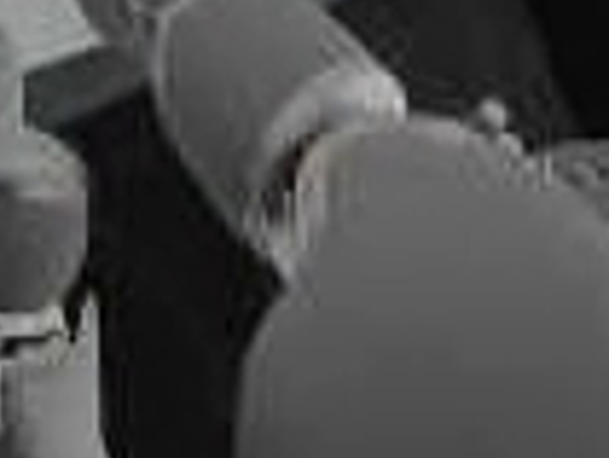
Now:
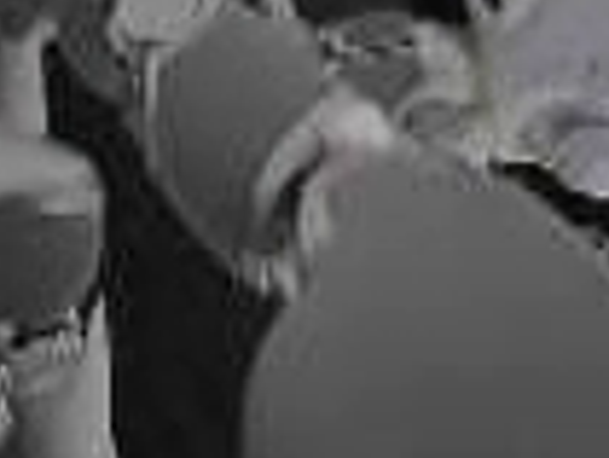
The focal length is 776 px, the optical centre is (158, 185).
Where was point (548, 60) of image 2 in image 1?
out of view
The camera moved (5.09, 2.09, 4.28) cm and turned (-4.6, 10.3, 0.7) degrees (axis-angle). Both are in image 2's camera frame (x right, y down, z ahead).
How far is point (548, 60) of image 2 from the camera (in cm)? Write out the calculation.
Match in image 1: out of view, so can't triangulate
Depth by eye: about 34.1 cm
